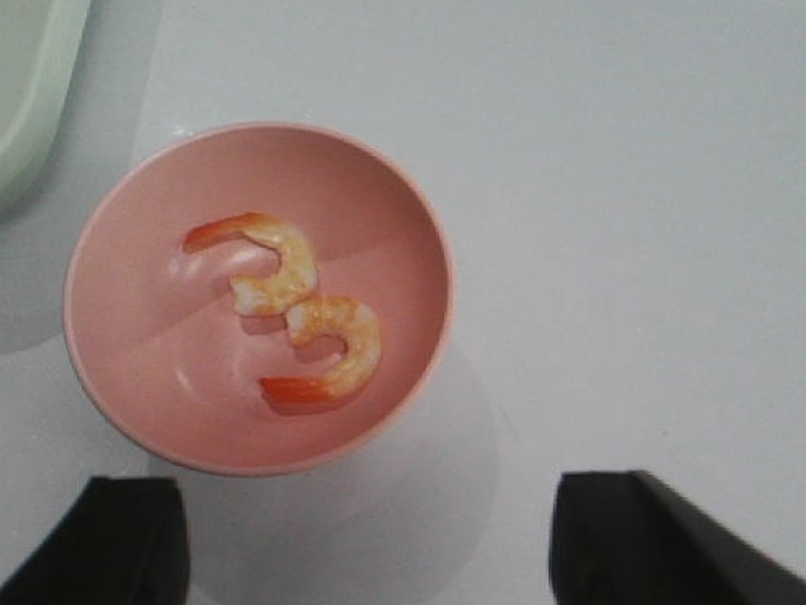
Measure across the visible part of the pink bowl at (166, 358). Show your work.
True size ≈ 13.2 cm
Edges: (65, 300), (451, 300)
Size in pixels = 451 - 65 = 386 px
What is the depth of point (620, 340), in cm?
32.8
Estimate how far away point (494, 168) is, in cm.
36.3
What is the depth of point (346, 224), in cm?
32.3
